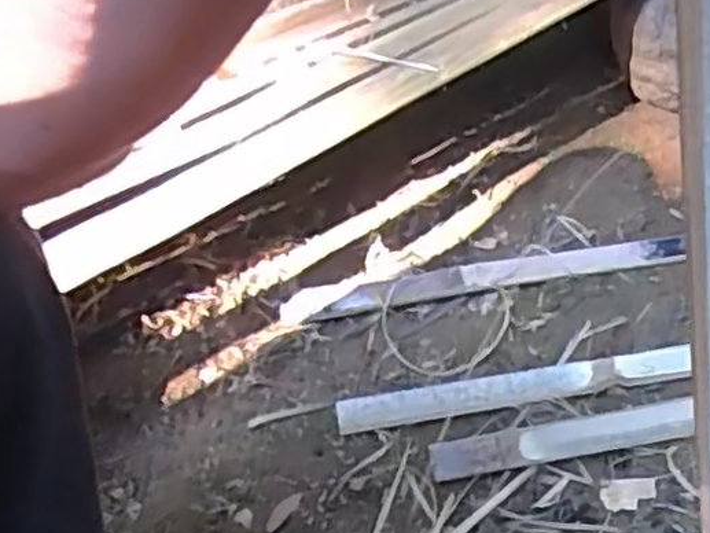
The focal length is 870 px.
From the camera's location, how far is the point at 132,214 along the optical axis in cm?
67.3

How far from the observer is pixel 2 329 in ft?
1.165

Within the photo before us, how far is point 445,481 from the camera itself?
0.681 meters

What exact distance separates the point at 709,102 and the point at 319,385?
0.614 m

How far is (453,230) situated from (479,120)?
14.8 centimetres

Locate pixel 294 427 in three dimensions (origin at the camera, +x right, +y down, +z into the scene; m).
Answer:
(-0.045, 0.135, 0.743)

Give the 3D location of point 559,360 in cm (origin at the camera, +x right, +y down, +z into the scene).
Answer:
(17.8, 8.1, 73.3)

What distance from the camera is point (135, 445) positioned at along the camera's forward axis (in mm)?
751

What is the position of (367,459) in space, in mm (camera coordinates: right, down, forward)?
(13, 156, 709)

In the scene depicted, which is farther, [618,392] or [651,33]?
[651,33]

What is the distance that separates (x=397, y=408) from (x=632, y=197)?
1.061 ft

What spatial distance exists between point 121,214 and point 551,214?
0.385m

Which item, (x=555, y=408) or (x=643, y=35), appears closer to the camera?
(x=555, y=408)

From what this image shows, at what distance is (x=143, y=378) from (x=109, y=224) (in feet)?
0.565

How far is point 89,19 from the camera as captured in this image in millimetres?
232

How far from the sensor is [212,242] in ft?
2.883

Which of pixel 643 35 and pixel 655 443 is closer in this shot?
pixel 655 443

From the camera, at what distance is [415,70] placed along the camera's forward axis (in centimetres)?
71.5

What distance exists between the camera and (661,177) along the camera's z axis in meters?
0.867

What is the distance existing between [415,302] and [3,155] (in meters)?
0.536

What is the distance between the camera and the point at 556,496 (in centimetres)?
65.7
